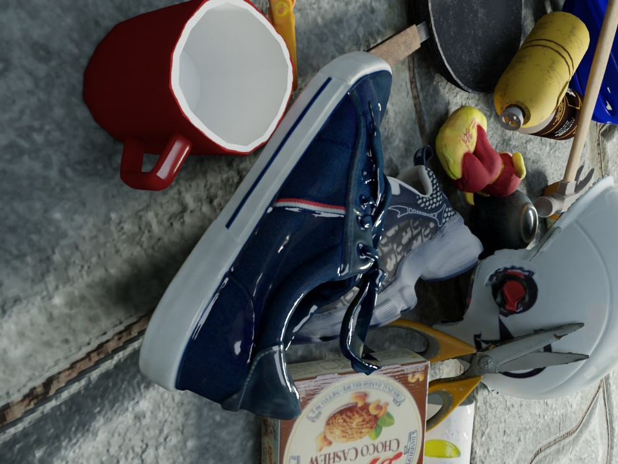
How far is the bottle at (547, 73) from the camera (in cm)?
67.3
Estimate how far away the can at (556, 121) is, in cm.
78.2
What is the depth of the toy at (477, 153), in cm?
67.1
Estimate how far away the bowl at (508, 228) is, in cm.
74.7
